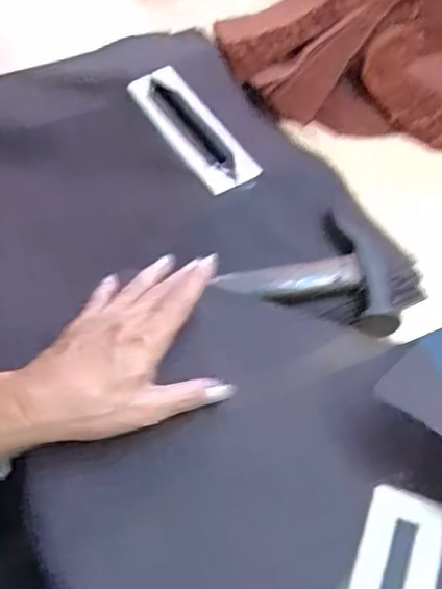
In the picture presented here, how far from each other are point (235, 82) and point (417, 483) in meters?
0.393

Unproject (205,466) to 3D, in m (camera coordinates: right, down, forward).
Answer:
(-0.009, 0.106, 0.347)

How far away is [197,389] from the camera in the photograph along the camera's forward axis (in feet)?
1.151

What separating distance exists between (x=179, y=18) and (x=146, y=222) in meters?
0.457

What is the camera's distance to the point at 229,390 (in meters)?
0.363

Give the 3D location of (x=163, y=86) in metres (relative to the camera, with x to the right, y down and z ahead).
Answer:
(-0.049, -0.175, 0.542)

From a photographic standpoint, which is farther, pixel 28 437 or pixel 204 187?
pixel 204 187

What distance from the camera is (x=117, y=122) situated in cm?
54.4

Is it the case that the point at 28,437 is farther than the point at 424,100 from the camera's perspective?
No

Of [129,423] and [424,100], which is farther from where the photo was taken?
[424,100]

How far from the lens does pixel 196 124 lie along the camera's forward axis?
1.673 feet

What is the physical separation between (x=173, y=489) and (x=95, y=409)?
0.241 ft

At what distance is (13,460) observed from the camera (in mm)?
314

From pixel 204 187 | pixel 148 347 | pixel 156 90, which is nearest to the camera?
pixel 148 347

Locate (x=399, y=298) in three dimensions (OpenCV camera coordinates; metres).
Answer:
(0.136, 0.006, 0.448)

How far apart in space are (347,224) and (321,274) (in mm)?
58

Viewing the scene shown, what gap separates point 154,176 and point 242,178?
81mm

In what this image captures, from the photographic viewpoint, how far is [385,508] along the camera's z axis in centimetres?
32.3

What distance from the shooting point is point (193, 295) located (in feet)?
1.206

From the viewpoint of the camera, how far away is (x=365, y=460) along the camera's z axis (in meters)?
0.344

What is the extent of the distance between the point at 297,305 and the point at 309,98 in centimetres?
25.1

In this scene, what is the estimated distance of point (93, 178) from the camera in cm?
54.3

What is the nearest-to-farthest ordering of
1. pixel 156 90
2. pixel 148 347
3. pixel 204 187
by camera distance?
pixel 148 347 < pixel 204 187 < pixel 156 90
